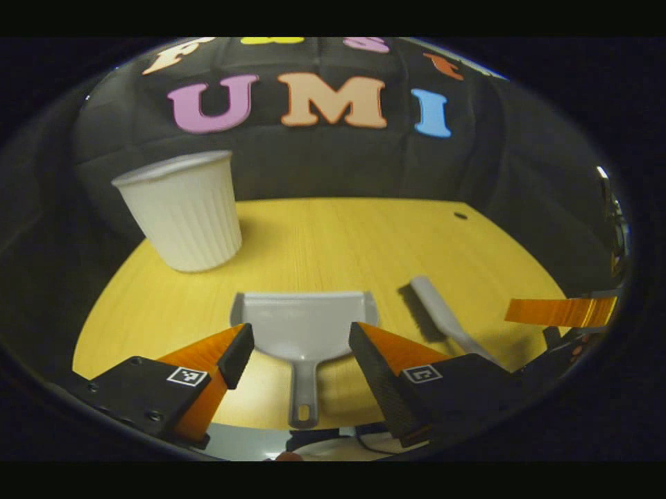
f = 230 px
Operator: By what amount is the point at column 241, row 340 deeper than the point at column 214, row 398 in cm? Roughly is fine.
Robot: 5
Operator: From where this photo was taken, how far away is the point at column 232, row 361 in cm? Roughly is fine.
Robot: 9
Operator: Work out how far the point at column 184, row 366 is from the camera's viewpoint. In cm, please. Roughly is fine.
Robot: 7
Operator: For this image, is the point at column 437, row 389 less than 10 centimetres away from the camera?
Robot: Yes
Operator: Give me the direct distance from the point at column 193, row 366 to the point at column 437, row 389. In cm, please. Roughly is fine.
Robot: 10
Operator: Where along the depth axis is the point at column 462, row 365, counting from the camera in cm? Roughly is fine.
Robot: 7
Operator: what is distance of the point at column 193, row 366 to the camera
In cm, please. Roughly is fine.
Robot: 7
